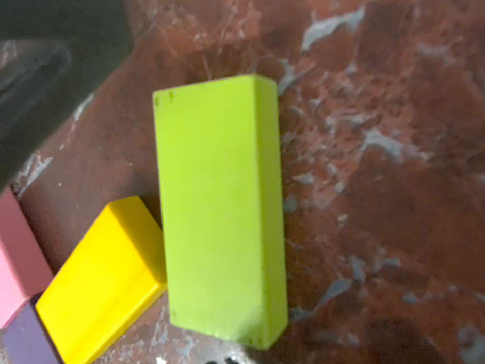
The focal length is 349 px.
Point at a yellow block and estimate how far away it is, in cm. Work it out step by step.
Position in the image: (106, 284)
Opposite edges: (72, 253), (137, 316)
Size in pixels = √((137 - 72)² + (316 - 253)²) = 91 px
True size ≈ 3.0 cm
Depth = focal length × true size / size in pixels = 349 × 3.0 / 91 = 11.5 cm
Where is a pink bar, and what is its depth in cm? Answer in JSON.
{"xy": [7, 257], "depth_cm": 14.0}
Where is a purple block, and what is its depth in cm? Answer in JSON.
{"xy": [34, 356], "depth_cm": 13.5}
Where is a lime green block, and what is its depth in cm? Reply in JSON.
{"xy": [221, 209], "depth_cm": 8.6}
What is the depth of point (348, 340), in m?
0.09
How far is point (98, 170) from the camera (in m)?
0.13
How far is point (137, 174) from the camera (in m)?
0.12
